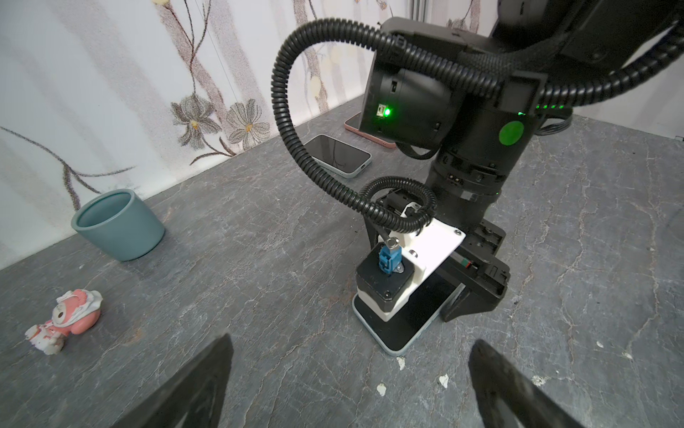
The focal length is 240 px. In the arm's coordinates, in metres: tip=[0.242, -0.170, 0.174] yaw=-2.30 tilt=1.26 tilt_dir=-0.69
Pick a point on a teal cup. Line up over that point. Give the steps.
Teal cup: at (115, 220)
Going straight down, the gripper lands at: (367, 417)
Error right in the picture ≈ -0.319 m
Error up in the picture ≈ 0.188 m
Picture right, in the arm's axes = (cos(yaw), sin(yaw)) = (cos(-2.30), sin(-2.30)) = (-0.666, -0.746)
Picture up, in the arm's axes = (-sin(yaw), cos(yaw)) = (0.746, -0.666)
Move = error right × picture right + error up × picture up = -0.319 × (-0.666, -0.746) + 0.188 × (0.746, -0.666) = (0.353, 0.113) m
Target = tip + move = (0.242, -0.170) + (0.353, 0.113) = (0.595, -0.057) m
Length of the move = √(0.353² + 0.113²) = 0.371 m
Lined up before moving (within 0.02 m)? 0.371 ≥ 0.02, so no
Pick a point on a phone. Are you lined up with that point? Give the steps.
Phone: at (345, 159)
Going straight down, the gripper lands at: (367, 417)
Error right in the picture ≈ -0.019 m
Error up in the picture ≈ 0.367 m
Picture right, in the arm's axes = (cos(yaw), sin(yaw)) = (cos(-2.30), sin(-2.30)) = (-0.666, -0.746)
Picture up, in the arm's axes = (-sin(yaw), cos(yaw)) = (0.746, -0.666)
Move = error right × picture right + error up × picture up = -0.019 × (-0.666, -0.746) + 0.367 × (0.746, -0.666) = (0.286, -0.230) m
Target = tip + move = (0.242, -0.170) + (0.286, -0.230) = (0.528, -0.400) m
Length of the move = √(0.286² + (-0.230)²) = 0.367 m
Lined up (within 0.02 m)? 0.367 ≥ 0.02, so no
